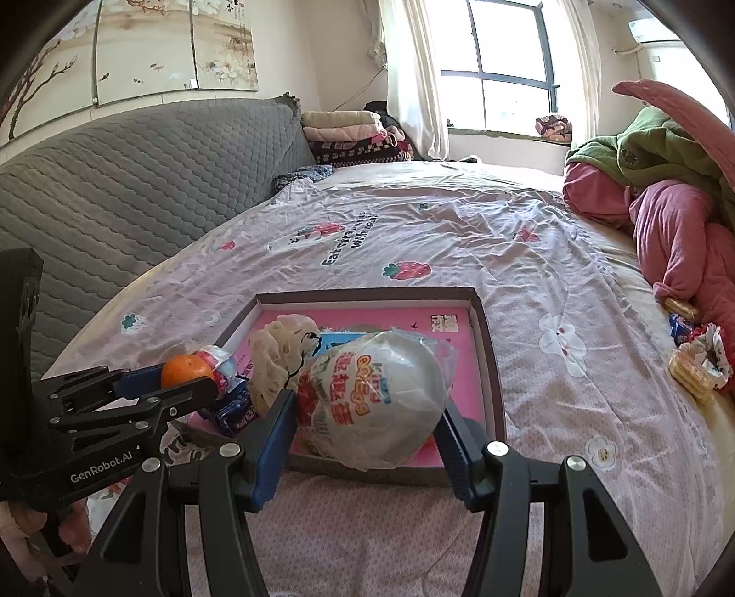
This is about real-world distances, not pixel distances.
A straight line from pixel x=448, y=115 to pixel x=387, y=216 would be 109.0 in long.
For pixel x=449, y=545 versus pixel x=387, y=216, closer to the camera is pixel x=449, y=545.
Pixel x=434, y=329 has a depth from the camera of 12.4 in.
